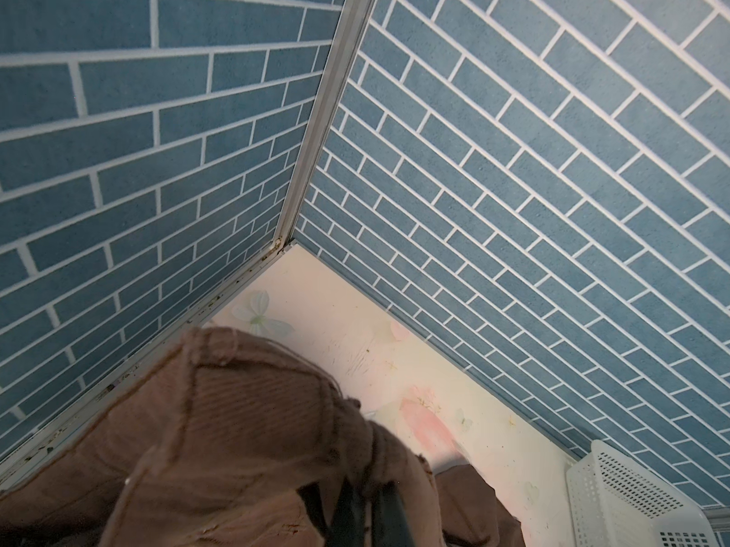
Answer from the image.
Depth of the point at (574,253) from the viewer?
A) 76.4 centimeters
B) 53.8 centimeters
B
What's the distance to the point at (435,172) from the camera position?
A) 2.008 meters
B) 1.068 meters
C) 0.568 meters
C
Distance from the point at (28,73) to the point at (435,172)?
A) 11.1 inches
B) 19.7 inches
B
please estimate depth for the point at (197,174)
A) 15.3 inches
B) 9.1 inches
A
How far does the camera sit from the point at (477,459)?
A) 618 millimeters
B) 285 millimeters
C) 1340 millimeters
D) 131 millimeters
A
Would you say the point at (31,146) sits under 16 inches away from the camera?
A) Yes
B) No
A
